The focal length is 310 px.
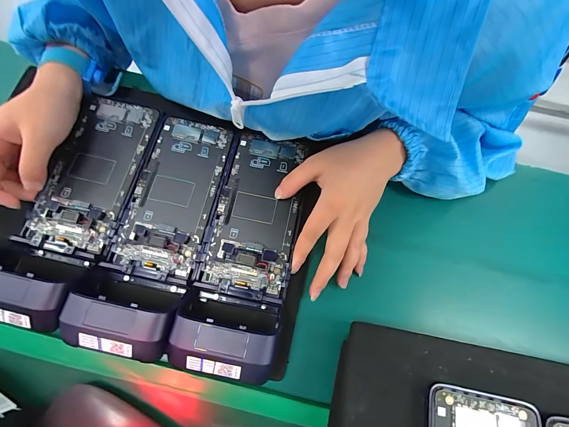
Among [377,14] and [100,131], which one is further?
[100,131]

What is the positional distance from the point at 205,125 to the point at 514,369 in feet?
1.137

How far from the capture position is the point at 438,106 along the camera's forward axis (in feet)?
0.604

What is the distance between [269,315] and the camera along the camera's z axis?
27.1 centimetres

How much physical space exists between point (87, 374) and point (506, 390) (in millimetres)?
327

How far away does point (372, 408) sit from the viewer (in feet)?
0.731

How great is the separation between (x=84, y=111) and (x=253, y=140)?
17.6 cm

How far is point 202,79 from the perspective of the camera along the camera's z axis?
0.842ft

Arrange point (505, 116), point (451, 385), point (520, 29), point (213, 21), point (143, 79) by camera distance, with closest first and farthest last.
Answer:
point (520, 29) < point (213, 21) < point (451, 385) < point (505, 116) < point (143, 79)

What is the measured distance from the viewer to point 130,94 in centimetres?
33.6

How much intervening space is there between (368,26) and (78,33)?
0.924 feet

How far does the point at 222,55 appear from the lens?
214 mm

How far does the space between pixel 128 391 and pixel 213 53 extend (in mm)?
267

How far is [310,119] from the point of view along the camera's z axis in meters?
0.256

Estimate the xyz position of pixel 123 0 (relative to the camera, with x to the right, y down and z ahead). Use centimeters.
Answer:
(-11.5, -15.3, 21.9)

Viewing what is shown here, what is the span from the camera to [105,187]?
0.291 metres

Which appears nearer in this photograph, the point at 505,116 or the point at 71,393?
the point at 71,393

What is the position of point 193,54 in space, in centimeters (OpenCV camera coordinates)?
(-7.2, -12.5, 24.0)

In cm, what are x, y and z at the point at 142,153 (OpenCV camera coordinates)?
(-14.2, -6.0, 30.5)

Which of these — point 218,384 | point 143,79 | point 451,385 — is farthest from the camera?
point 143,79

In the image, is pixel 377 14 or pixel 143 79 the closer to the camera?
pixel 377 14

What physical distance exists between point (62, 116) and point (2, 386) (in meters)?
0.225

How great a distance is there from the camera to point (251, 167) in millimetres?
305
